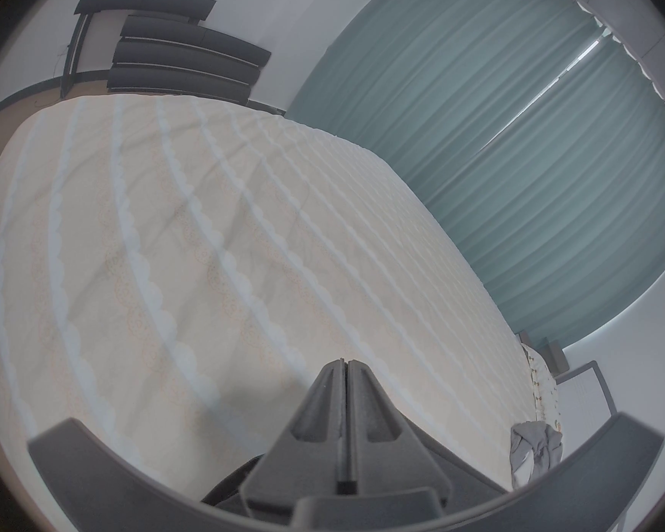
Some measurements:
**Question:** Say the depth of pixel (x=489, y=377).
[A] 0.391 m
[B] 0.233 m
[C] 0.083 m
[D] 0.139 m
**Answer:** A

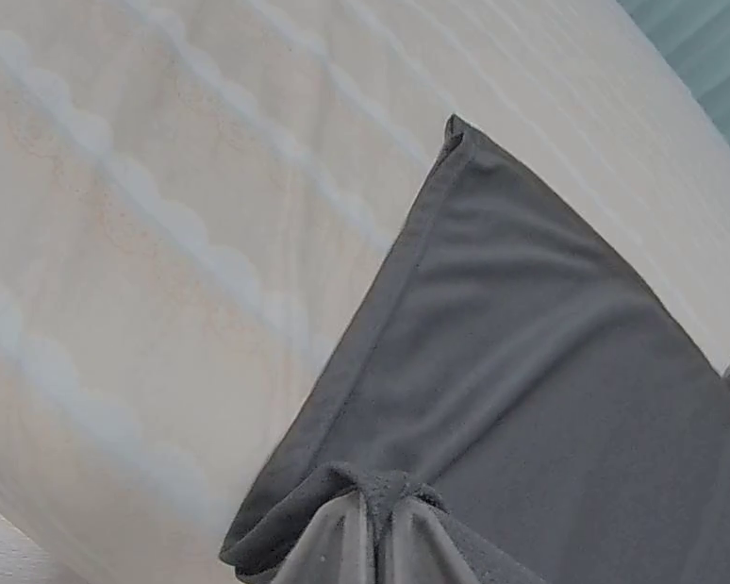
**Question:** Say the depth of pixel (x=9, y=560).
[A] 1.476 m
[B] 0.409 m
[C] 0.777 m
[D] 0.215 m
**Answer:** B

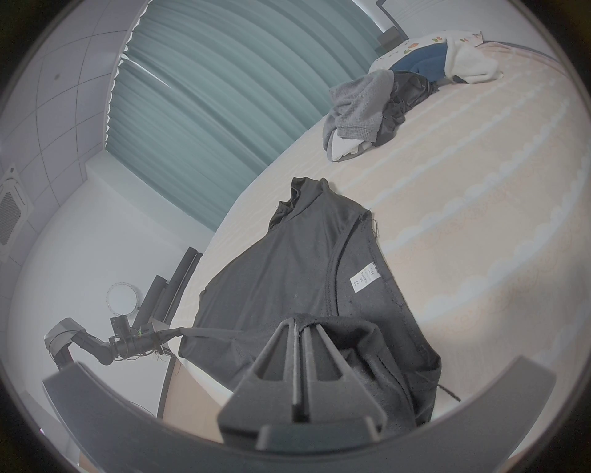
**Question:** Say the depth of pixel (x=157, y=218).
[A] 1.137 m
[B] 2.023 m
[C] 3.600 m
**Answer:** B

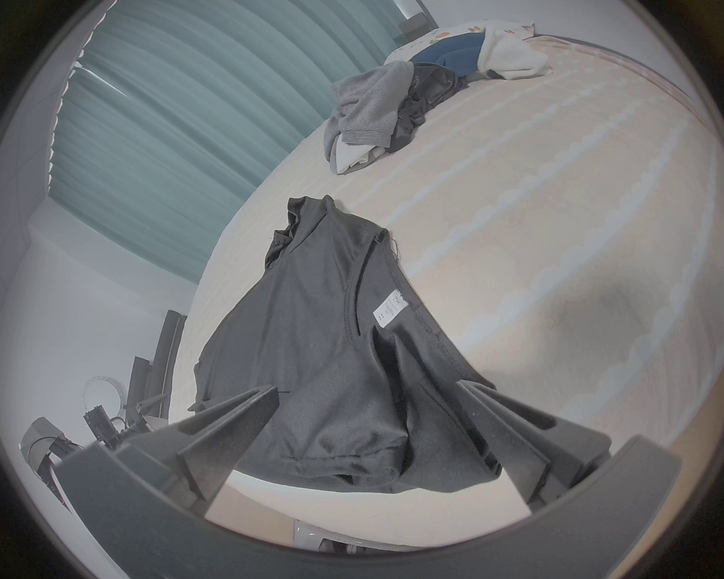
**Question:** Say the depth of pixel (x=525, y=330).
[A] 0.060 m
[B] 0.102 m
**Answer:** B

